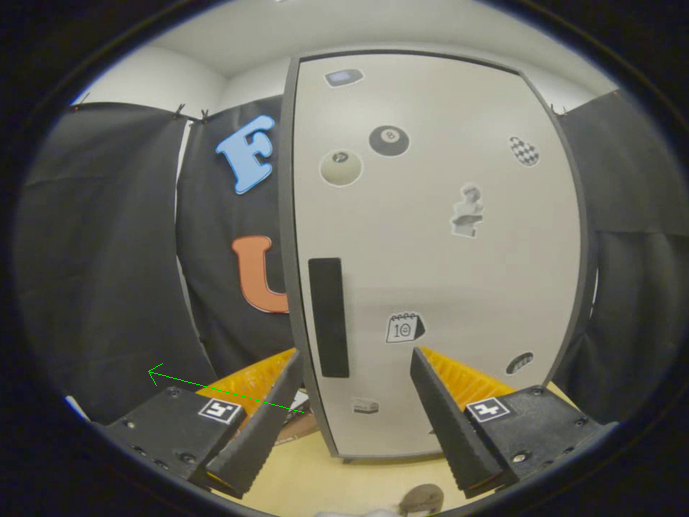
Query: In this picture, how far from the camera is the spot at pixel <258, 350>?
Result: 0.88 m.
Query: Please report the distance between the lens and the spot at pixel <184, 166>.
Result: 0.79 m.
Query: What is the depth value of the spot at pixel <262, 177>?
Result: 0.81 m.
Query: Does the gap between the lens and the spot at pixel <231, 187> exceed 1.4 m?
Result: No.
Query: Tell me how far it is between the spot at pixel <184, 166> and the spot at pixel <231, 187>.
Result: 0.32 m.
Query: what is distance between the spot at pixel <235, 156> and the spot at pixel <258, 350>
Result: 0.95 m.
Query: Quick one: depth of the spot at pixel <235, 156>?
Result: 0.80 m.
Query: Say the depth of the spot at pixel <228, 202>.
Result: 0.84 m.
